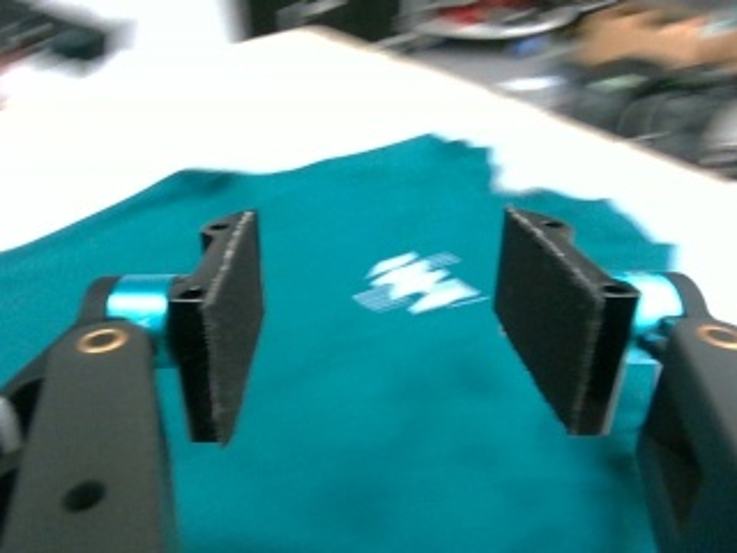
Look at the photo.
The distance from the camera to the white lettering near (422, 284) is 31.3 centimetres.
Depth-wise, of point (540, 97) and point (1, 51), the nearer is point (1, 51).
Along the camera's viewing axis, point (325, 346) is 27.2 centimetres out.
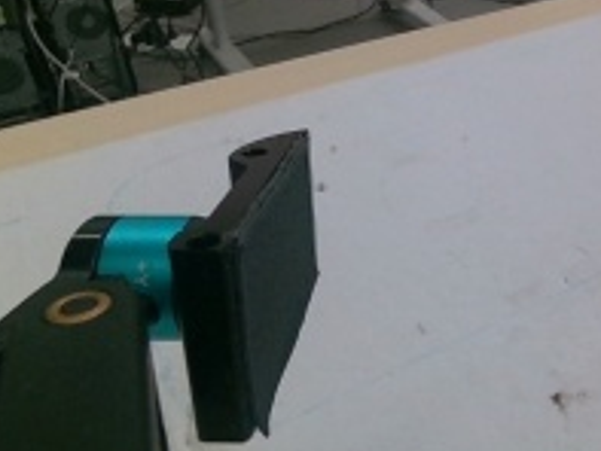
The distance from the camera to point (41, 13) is 152.4 centimetres.
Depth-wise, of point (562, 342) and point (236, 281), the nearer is point (236, 281).
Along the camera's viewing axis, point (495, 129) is 34.9 centimetres out.
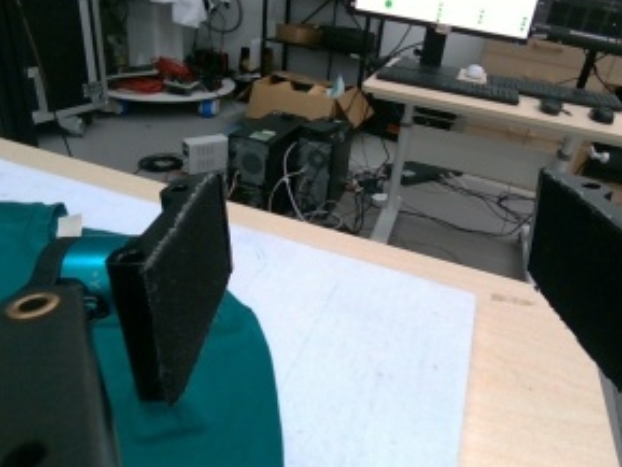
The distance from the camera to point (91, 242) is 9.2 centimetres.
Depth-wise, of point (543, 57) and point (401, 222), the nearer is point (401, 222).
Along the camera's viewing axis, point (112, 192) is 54.8 centimetres out.
